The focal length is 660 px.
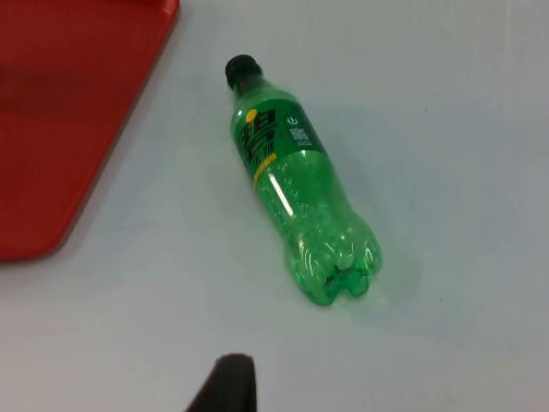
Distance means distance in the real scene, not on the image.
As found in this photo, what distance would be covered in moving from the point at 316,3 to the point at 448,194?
285 millimetres

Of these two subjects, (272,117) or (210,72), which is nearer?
(272,117)

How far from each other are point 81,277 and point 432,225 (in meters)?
0.26

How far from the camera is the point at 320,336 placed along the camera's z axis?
0.44 m

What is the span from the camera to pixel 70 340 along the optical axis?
0.44m

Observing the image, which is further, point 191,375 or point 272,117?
point 272,117

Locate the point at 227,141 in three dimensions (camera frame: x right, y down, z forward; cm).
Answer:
(-4.0, -5.5, 56.4)

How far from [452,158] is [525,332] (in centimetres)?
16.5

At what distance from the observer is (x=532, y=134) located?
22.17 inches

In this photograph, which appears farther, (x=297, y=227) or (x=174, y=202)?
(x=174, y=202)

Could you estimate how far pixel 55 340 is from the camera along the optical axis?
0.44m

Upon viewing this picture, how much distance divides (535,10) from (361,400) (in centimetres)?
47.3

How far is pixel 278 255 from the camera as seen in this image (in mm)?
483

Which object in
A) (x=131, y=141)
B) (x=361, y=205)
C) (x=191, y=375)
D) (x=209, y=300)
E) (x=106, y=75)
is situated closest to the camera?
(x=191, y=375)

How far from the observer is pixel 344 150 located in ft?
1.82

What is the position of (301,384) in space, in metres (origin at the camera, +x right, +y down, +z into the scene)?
(0.017, 0.112, 0.416)

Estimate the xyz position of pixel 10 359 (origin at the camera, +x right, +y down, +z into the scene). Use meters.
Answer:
(-0.170, 0.099, 0.432)

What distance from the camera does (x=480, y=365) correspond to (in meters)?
0.42

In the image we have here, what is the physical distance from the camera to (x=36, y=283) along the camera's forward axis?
0.47 meters

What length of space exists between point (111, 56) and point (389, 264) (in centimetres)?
34.2

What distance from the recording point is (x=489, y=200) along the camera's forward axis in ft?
1.69

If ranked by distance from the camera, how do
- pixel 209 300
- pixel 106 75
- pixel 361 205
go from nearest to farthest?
1. pixel 209 300
2. pixel 361 205
3. pixel 106 75

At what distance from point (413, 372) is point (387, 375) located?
1.7cm
